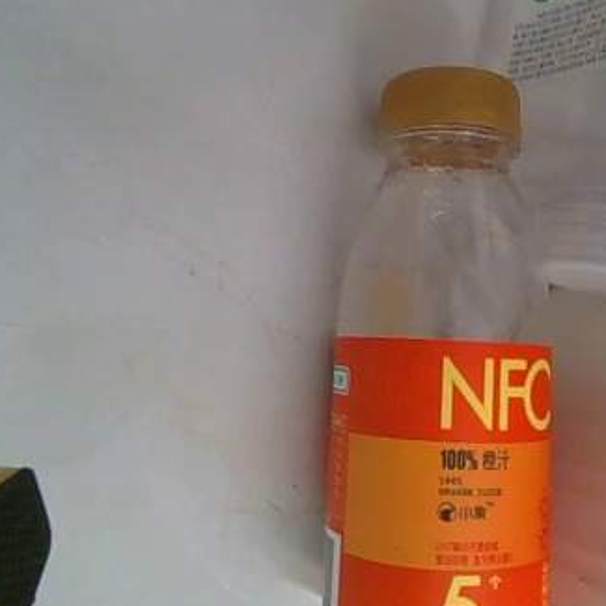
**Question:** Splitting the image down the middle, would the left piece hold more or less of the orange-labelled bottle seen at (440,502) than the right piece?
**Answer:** Less.

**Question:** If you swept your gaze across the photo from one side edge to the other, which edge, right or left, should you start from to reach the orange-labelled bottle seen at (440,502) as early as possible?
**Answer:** Right.

